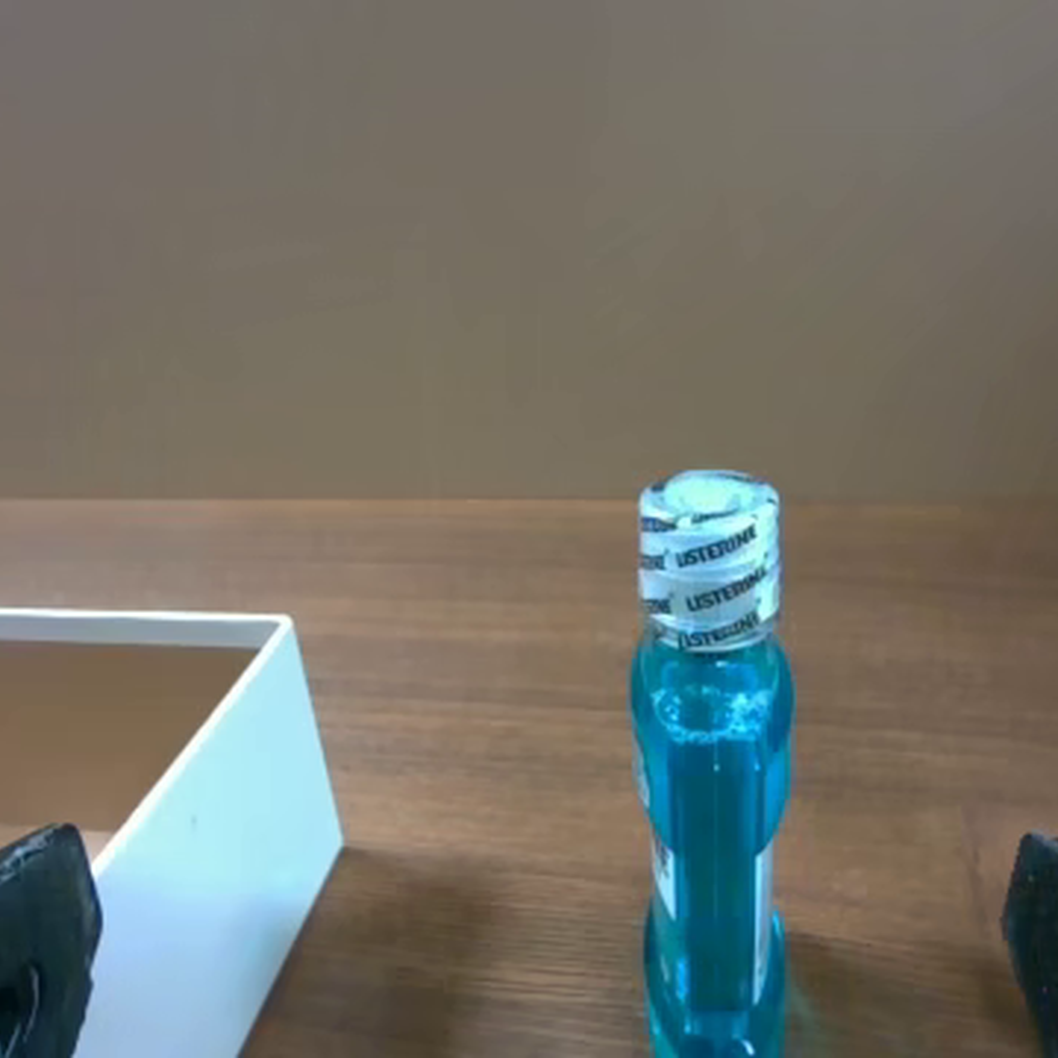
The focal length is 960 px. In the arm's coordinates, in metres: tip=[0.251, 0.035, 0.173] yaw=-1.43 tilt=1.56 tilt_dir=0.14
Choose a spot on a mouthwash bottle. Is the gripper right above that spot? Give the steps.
Mouthwash bottle: at (712, 677)
Spot straight below the gripper: below the picture
Error right in the picture ≈ 0.024 m
Error up in the picture ≈ 0.093 m
Picture right, in the arm's axes = (cos(yaw), sin(yaw)) = (cos(-1.43), sin(-1.43)) = (0.140, -0.990)
Picture up, in the arm's axes = (-sin(yaw), cos(yaw)) = (0.990, 0.140)
Move = error right × picture right + error up × picture up = 0.024 × (0.140, -0.990) + 0.093 × (0.990, 0.140) = (0.095, -0.011) m
New position = tip + move = (0.251, 0.035) + (0.095, -0.011) = (0.346, 0.024) m
Length of the move = √(0.095² + (-0.011)²) = 0.096 m
Lined up (within 0.02 m)? 0.096 ≥ 0.02, so no
